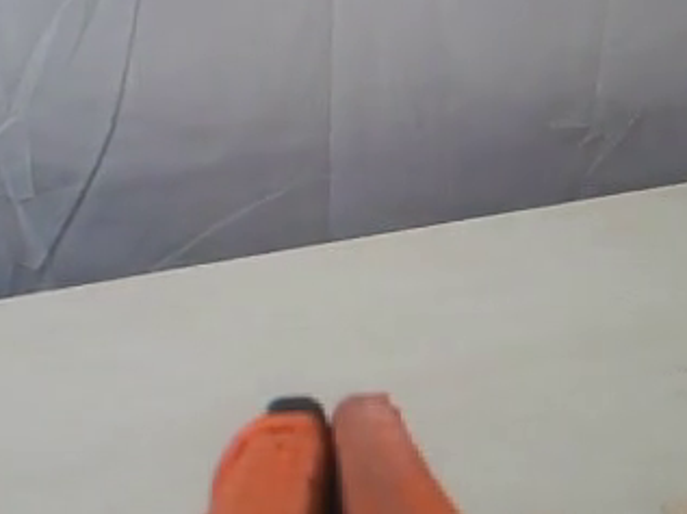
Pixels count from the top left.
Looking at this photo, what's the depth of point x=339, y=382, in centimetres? Looks like 66.0 centimetres.
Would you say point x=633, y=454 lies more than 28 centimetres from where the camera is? yes
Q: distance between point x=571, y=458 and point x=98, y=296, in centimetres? ~32.7 centimetres
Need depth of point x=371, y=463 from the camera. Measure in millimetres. Close to 100 millimetres.
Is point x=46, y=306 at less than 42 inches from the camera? yes
